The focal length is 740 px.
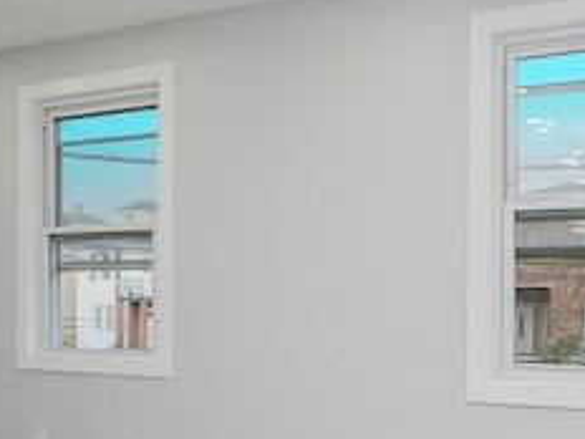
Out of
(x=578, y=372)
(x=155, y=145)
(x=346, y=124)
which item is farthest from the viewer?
(x=155, y=145)

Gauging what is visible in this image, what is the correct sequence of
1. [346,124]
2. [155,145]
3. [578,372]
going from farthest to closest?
[155,145], [346,124], [578,372]

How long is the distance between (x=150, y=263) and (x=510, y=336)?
2009mm

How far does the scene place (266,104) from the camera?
11.7 ft

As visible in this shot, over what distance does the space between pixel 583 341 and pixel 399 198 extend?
976 mm

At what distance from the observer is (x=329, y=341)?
327cm

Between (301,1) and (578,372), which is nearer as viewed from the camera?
(578,372)

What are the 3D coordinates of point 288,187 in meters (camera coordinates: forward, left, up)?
(3.45, 0.00, 0.13)

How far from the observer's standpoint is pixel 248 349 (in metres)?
3.49

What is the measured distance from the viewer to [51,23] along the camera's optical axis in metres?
4.02

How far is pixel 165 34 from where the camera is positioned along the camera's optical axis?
3912mm

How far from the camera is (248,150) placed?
3590 millimetres

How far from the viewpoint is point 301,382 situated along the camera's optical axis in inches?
131

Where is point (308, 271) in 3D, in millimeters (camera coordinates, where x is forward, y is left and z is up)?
(3358, -87, -247)

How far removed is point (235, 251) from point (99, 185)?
3.69 feet

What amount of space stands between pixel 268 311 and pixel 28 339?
1.57m

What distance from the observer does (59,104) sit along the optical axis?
14.3ft

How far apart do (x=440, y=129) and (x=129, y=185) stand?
6.06 feet

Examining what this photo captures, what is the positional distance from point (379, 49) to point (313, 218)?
0.79 m

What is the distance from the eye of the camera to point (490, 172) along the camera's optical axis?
9.74 ft

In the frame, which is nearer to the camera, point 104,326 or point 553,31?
point 553,31

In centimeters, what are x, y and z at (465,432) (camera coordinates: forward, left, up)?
(290, -72, -88)
